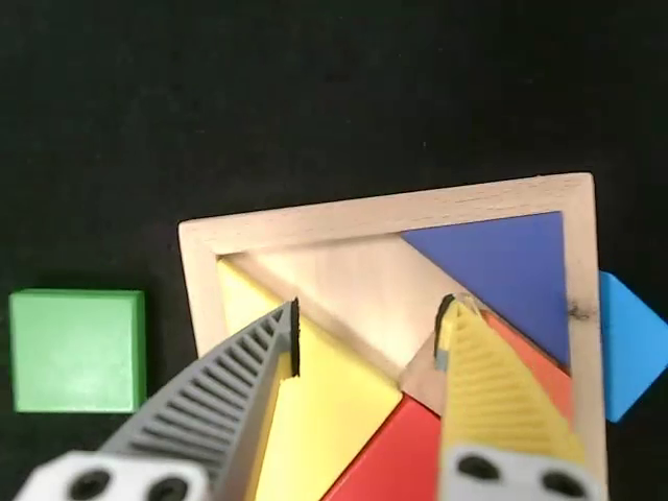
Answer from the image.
Estimate the camera's range to the spot at column 427, row 321.
(A) 7 centimetres (B) 15 centimetres
-> (B)
Depth reading at the spot at column 122, row 166?
(A) 6 centimetres (B) 9 centimetres (C) 4 centimetres (D) 14 centimetres
-> (D)
Range to the spot at column 486, row 204?
(A) 63 centimetres (B) 14 centimetres (C) 30 centimetres (D) 6 centimetres
-> (B)
Looking at this photo, what's the depth of the spot at column 123, row 308?
(A) 7 centimetres (B) 14 centimetres
-> (B)
From the camera, how far is the spot at column 593, row 277?
(A) 23 centimetres (B) 14 centimetres (C) 5 centimetres (D) 9 centimetres
-> (B)
At what distance from the camera does the spot at column 458, row 237 appear?
(A) 14 centimetres (B) 40 centimetres (C) 24 centimetres
-> (A)
